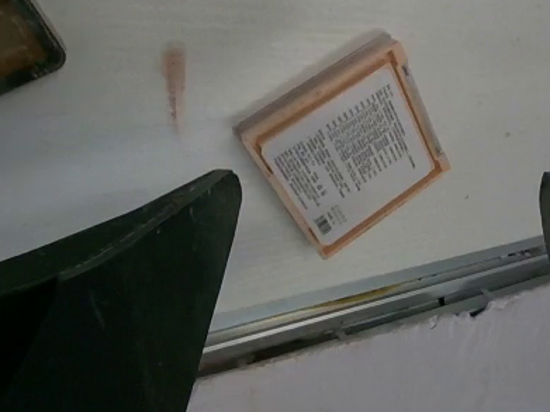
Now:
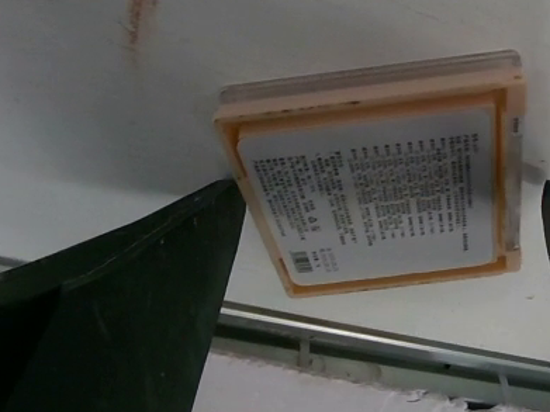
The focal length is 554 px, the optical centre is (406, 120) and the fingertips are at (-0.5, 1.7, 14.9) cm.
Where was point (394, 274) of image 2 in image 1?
[381, 206]
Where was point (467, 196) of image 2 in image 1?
[400, 127]
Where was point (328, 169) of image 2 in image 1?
[317, 145]
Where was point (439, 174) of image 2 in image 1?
[379, 120]
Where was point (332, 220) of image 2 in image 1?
[331, 181]
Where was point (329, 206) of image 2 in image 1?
[326, 171]
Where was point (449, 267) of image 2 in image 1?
[411, 185]
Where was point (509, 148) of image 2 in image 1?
[409, 86]
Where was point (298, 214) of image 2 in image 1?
[310, 186]
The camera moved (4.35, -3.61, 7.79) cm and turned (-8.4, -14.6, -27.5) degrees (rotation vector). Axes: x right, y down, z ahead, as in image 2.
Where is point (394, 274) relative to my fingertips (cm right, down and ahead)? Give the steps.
Match in image 1: (381, 206)
Lens distortion: small
Without the rotation = (381, 206) rotated by (8.4, 14.6, 27.5) degrees = (500, 140)
Disparity in y = 140 - 274 = -134 px
Pixels from centre = 140 - 120 = 20 px
Depth = (focal length * move down - pixels from centre * move ahead) / disparity = (554 * (-3.61) - 20 * 7.79) / (-134) = (-1999.94 - 155.8) / (-134) = -2155.74 / (-134) = 16.1 cm
Right of the camera = (x - centre x) * depth / focal length = (394 - 406) * 16.1 / 554 = -0.3 cm
Down from the camera = (y - centre y) * depth / focal length = (274 - 120) * 16.1 / 554 = 4.5 cm
From the fingertips = (right, down, depth) - fingertips = (-0.3, 4.5, 16.1) - (-0.5, 1.7, 14.9) = (0.2, 2.8, 1.2) cm
If I closed now, would that point be between the fingertips? no
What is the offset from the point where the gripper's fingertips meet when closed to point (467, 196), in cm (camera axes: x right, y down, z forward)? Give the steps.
Match in image 1: (400, 127)
Lens distortion: small
Without the rotation = (400, 127) rotated by (8.4, 14.6, 27.5) degrees = (556, 78)
Disparity in y = 78 - 196 = -118 px
Pixels from centre = 78 - 120 = -42 px
Depth = (focal length * move down - pixels from centre * move ahead) / disparity = (554 * (-3.61) - (-42) * 7.79) / (-118) = (-1999.94 - (-327.18)) / (-118) = -1672.76 / (-118) = 14.2 cm
Right of the camera = (x - centre x) * depth / focal length = (467 - 406) * 14.2 / 554 = 1.6 cm
Down from the camera = (y - centre y) * depth / focal length = (196 - 120) * 14.2 / 554 = 1.9 cm
From the fingertips = (right, down, depth) - fingertips = (1.6, 1.9, 14.2) - (-0.5, 1.7, 14.9) = (2.1, 0.2, -0.7) cm
If I closed now, would that point be between the fingertips? maybe
